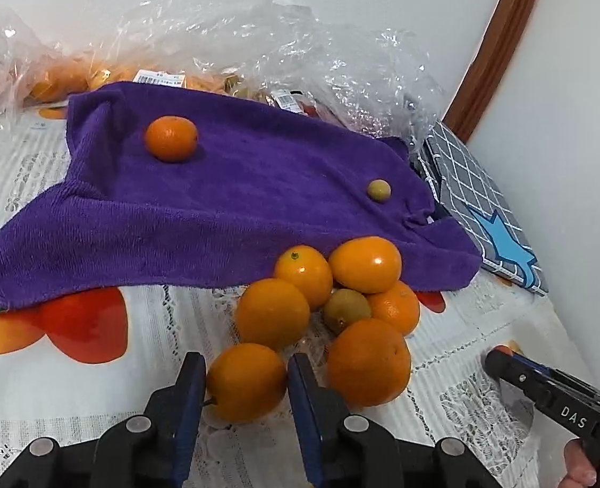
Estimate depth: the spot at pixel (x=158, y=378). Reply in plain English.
From where the picture was taken, the spot at pixel (x=158, y=378) is about 5 in away.

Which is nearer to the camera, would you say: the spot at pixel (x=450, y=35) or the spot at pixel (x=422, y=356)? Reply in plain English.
Out of the spot at pixel (x=450, y=35) and the spot at pixel (x=422, y=356), closest to the camera is the spot at pixel (x=422, y=356).

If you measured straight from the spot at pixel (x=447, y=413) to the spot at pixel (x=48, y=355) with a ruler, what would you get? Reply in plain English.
The estimated distance from the spot at pixel (x=48, y=355) to the spot at pixel (x=447, y=413) is 9 in.

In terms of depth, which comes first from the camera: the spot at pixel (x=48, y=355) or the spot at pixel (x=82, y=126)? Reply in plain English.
In the comparison between the spot at pixel (x=48, y=355) and the spot at pixel (x=82, y=126), the closer to the camera is the spot at pixel (x=48, y=355).

